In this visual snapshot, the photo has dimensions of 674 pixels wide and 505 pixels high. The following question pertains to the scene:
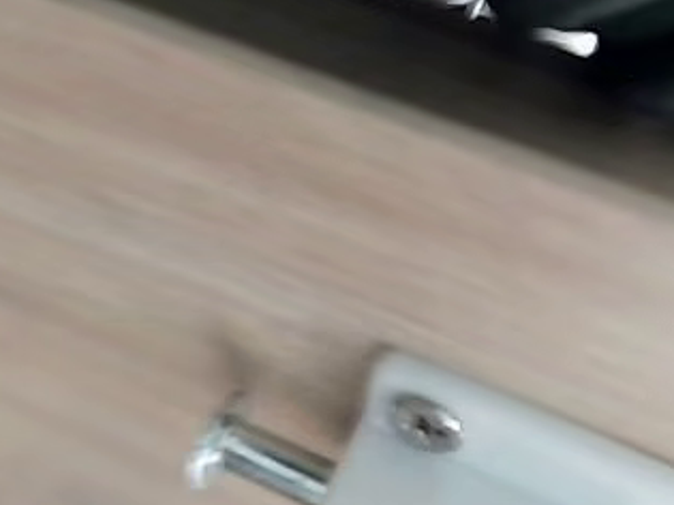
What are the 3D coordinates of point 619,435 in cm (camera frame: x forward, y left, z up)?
(8.7, -3.8, -2.5)

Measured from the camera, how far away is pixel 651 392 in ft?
0.27

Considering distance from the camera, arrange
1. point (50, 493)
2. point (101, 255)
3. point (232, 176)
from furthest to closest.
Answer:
point (50, 493), point (101, 255), point (232, 176)

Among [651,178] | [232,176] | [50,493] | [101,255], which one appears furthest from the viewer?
[50,493]

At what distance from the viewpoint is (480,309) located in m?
0.09

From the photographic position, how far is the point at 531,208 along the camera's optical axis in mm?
74

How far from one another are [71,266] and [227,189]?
0.04m

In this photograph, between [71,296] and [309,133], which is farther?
[71,296]

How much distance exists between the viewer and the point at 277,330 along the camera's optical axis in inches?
4.46

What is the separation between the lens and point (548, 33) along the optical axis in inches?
3.25

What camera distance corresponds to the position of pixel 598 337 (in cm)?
8.1

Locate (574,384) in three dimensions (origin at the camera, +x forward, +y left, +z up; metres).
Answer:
(0.086, -0.032, -0.017)

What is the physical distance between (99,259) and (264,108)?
4.9 cm

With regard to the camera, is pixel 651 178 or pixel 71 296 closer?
pixel 651 178

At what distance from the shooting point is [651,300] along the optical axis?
7.5 centimetres

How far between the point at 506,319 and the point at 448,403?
0.053 feet

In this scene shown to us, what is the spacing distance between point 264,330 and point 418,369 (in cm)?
3.0

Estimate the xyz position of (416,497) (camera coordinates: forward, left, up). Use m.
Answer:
(0.094, -0.012, -0.036)

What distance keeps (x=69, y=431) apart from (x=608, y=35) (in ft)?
0.50

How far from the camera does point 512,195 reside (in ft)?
0.25

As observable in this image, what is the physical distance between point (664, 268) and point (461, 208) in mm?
23

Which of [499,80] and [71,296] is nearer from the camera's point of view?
[499,80]

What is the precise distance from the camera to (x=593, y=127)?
7.3cm
